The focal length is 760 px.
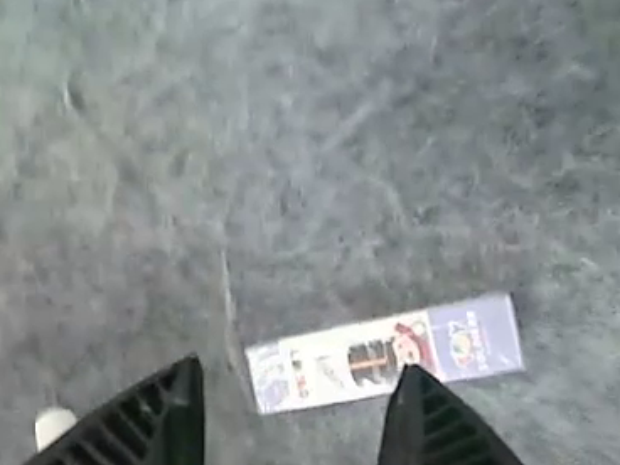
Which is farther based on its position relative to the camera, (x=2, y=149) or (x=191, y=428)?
(x=2, y=149)

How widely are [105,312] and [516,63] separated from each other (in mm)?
122

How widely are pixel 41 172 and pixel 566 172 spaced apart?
13.8cm

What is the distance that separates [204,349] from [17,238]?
64mm

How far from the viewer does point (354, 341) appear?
0.591ft

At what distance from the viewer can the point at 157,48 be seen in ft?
0.666

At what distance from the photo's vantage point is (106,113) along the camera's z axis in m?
0.206

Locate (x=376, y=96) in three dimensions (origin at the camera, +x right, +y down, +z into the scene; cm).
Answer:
(1.6, -3.3, 18.6)

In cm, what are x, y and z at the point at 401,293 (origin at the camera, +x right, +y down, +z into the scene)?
(2.2, 1.5, 18.3)

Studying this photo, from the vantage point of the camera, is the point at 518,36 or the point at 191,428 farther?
the point at 518,36

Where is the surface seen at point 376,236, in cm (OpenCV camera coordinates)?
(1.6, 0.1, 18.5)

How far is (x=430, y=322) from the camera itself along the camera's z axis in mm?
176

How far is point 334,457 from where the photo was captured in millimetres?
186

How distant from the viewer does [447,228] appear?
7.11 inches

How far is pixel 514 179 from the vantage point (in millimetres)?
177

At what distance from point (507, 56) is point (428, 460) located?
0.347ft

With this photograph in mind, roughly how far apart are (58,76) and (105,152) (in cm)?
2.7

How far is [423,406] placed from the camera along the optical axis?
120 mm

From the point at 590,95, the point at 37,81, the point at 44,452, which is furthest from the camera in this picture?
the point at 37,81

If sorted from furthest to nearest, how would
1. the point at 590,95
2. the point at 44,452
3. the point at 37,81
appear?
the point at 37,81 > the point at 590,95 > the point at 44,452

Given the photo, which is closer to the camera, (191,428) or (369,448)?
(191,428)

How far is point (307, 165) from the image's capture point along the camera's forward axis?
0.190 meters

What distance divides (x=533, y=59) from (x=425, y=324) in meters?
0.065
